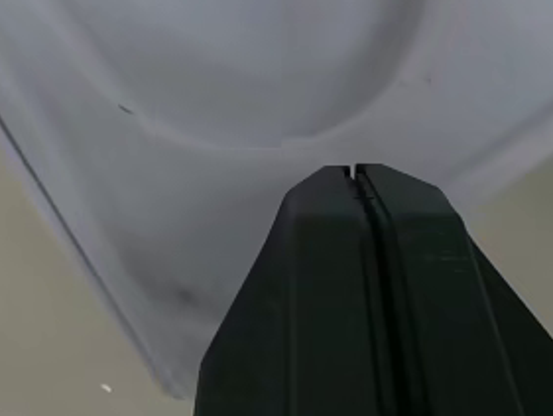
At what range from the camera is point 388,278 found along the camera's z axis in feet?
0.233

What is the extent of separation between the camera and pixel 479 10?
125 millimetres

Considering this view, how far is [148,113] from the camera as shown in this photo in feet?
0.403

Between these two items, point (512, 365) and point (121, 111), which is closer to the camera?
point (512, 365)

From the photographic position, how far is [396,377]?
6.4 centimetres

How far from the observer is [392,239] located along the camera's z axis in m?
0.073

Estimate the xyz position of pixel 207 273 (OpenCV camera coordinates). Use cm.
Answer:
(-1.0, 0.9, 11.7)

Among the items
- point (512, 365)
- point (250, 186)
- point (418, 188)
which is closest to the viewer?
point (512, 365)

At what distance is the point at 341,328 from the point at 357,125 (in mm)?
62

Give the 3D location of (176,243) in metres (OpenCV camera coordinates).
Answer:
(-0.015, 0.005, 0.118)

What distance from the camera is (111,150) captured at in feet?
0.401

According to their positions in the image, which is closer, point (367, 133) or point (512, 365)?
point (512, 365)

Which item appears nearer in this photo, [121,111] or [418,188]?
[418,188]

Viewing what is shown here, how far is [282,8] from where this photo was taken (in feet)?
0.414

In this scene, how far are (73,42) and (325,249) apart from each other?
7.2 cm

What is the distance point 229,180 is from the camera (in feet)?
0.392

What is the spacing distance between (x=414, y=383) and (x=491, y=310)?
0.011 metres

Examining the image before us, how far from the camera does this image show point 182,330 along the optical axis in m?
0.118

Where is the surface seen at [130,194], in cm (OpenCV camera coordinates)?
(-2.3, -0.2, 12.1)

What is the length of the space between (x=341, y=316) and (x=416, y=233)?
12mm

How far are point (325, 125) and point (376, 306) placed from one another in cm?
5.8

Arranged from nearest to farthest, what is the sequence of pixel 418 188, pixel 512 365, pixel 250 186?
1. pixel 512 365
2. pixel 418 188
3. pixel 250 186

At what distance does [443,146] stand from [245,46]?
3.6 cm
